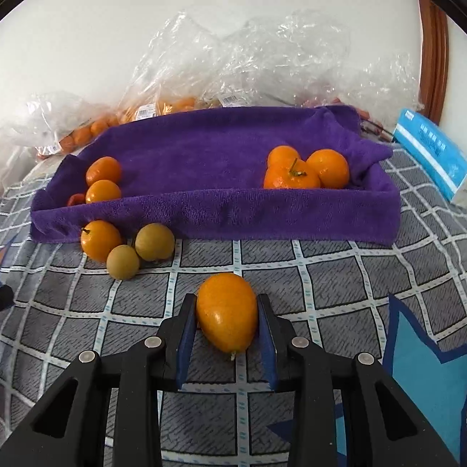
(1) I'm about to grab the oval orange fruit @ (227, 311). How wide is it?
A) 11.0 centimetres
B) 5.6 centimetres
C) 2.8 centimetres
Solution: C) 2.8 centimetres
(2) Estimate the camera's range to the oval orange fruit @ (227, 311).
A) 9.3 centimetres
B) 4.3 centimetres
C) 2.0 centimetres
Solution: A) 9.3 centimetres
